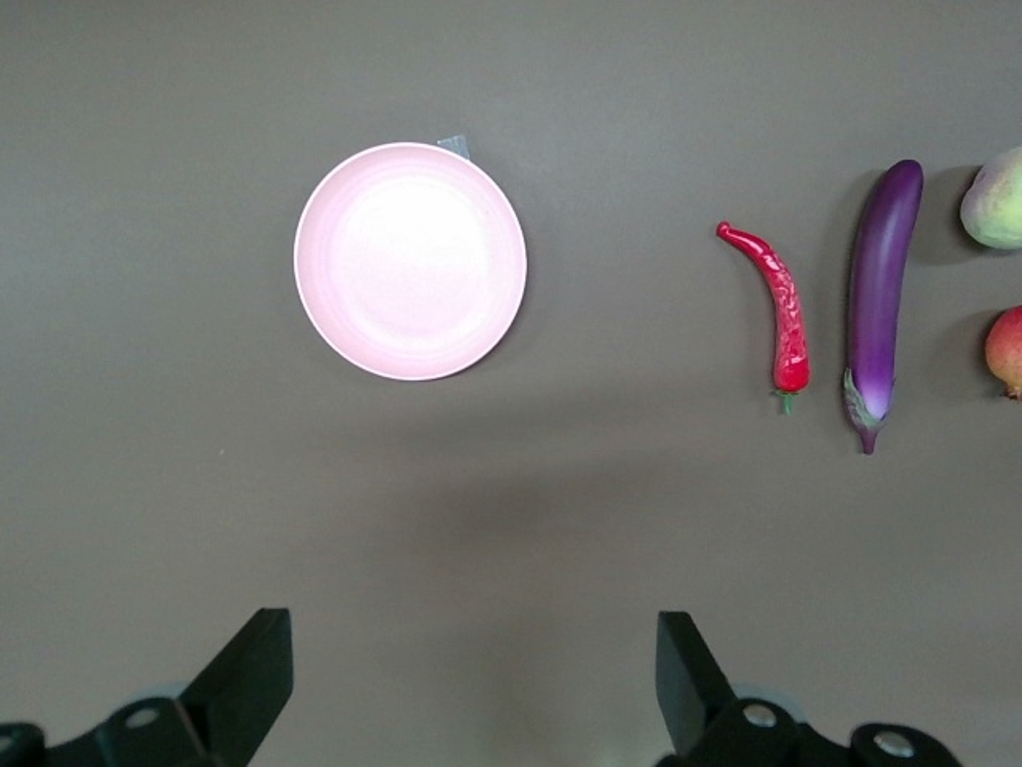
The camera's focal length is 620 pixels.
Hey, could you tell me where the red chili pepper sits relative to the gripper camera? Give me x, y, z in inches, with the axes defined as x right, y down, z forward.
(9.4, -1.2, 21.1)
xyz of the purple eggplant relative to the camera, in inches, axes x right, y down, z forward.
(11.9, -5.4, 19.8)
